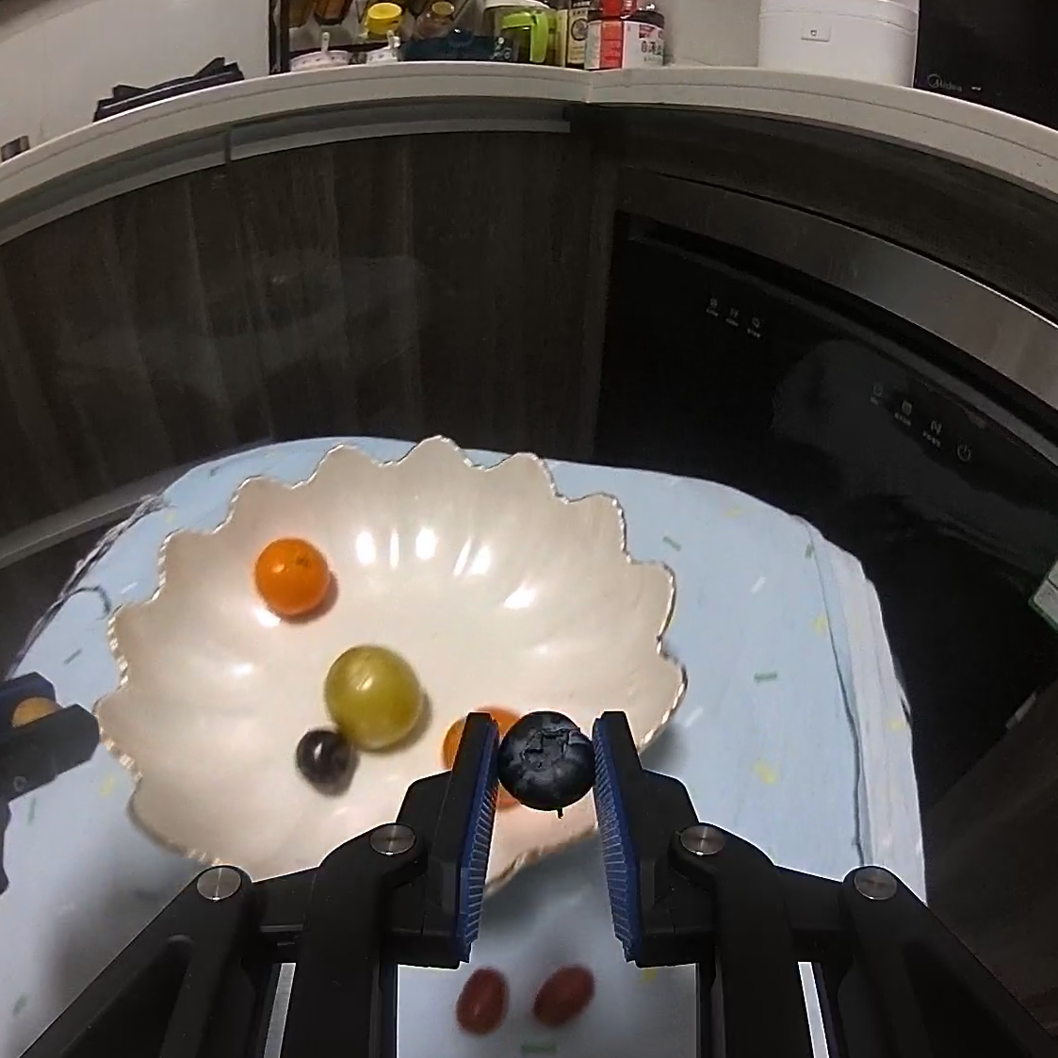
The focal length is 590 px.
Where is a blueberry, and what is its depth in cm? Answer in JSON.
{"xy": [544, 755], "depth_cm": 11.5}
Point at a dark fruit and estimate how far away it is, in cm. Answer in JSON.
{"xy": [324, 758], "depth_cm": 24.3}
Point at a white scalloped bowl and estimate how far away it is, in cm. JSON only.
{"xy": [512, 597], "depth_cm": 33.7}
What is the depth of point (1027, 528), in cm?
28.5
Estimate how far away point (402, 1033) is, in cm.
17.7
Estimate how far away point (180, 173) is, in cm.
35.3
